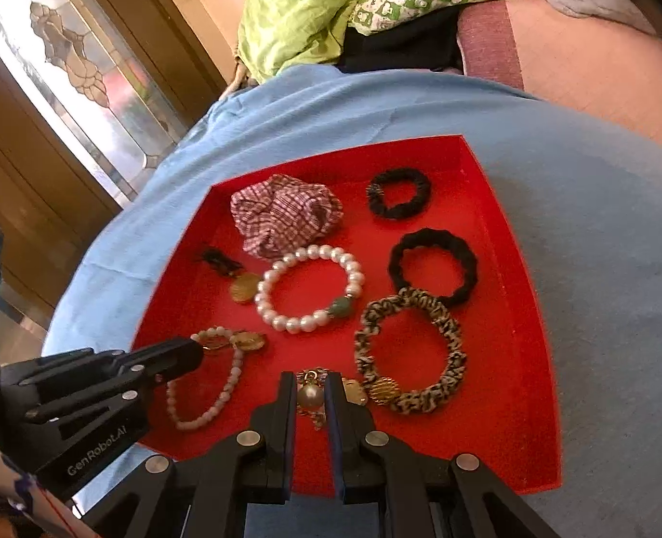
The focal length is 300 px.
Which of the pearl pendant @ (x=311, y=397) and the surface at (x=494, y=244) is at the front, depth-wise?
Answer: pearl pendant @ (x=311, y=397)
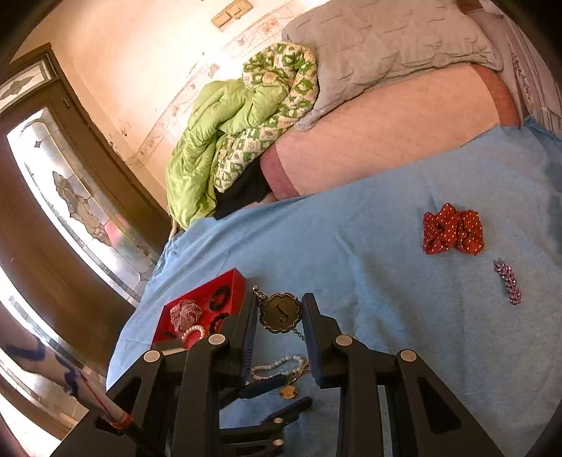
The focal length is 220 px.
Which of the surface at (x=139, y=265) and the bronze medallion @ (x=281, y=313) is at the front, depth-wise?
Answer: bronze medallion @ (x=281, y=313)
